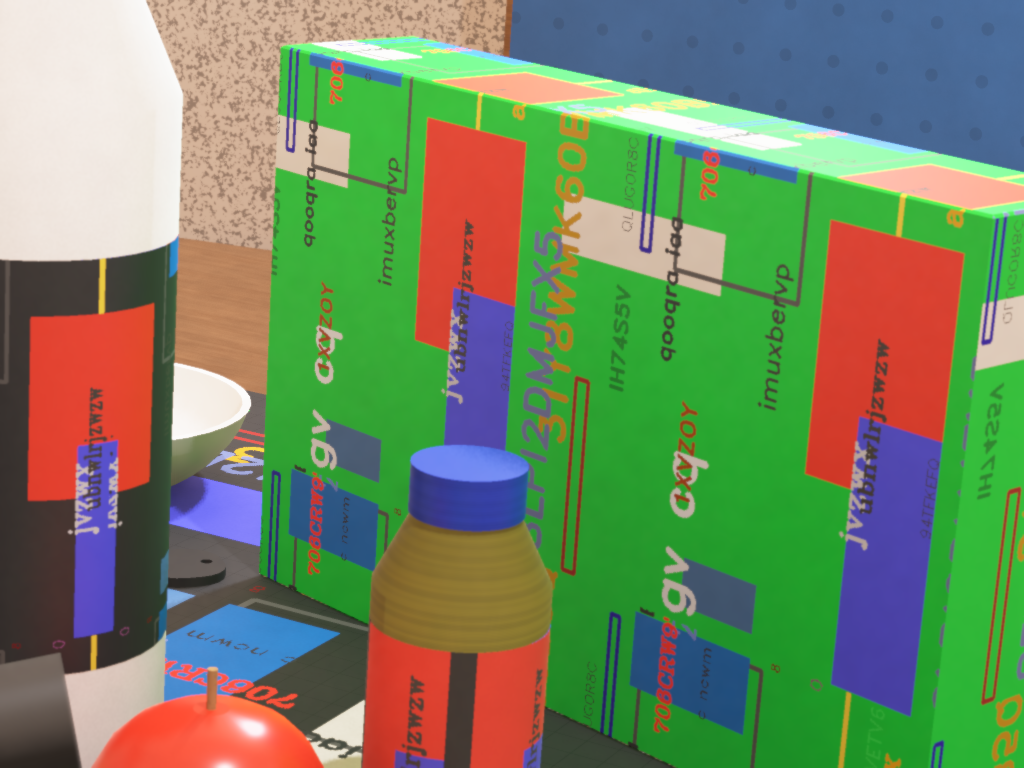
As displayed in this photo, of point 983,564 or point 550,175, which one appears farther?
point 550,175

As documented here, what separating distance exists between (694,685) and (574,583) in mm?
51

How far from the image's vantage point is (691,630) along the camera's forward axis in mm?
719

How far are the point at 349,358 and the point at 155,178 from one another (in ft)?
0.564

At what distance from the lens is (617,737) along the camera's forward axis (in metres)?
0.747

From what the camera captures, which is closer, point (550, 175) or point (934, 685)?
point (934, 685)

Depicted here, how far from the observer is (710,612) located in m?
0.713

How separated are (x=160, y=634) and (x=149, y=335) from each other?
0.285 feet

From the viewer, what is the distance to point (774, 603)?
2.281 ft

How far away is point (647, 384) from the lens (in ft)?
2.355

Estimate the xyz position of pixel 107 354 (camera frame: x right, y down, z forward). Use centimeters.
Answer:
(-10.2, -0.7, 64.9)

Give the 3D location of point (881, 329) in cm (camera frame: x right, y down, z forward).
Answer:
(9.4, -1.4, 65.5)

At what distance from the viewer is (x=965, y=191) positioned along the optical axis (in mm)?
653

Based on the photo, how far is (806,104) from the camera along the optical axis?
1785mm

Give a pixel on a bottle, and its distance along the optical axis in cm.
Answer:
(459,621), 63.9 cm

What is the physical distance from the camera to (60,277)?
0.636m

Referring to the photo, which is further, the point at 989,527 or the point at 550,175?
the point at 550,175
